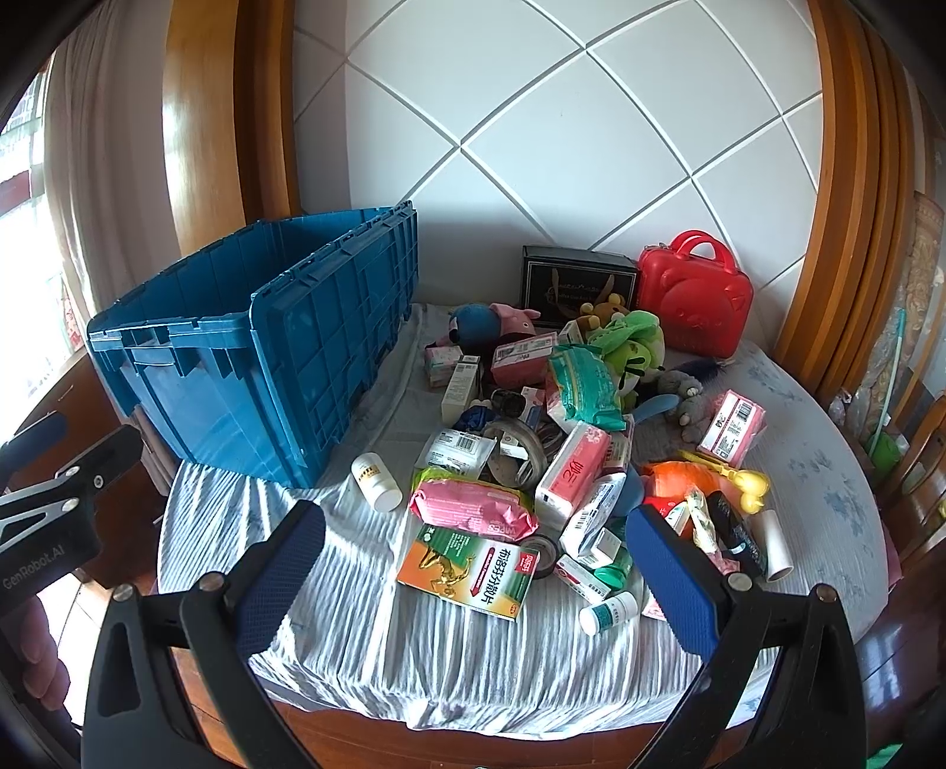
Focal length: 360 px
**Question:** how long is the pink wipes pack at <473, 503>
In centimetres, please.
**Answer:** 14.6 centimetres.

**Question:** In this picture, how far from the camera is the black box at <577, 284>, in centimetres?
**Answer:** The depth is 79.7 centimetres.

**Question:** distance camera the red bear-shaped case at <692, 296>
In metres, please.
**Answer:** It's 0.696 metres away.

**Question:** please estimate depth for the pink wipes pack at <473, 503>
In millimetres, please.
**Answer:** That's 391 millimetres.

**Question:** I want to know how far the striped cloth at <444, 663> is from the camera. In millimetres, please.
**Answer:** Maybe 308 millimetres.

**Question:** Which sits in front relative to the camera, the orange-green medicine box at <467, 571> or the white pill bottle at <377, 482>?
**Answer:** The orange-green medicine box is nearer the lens.

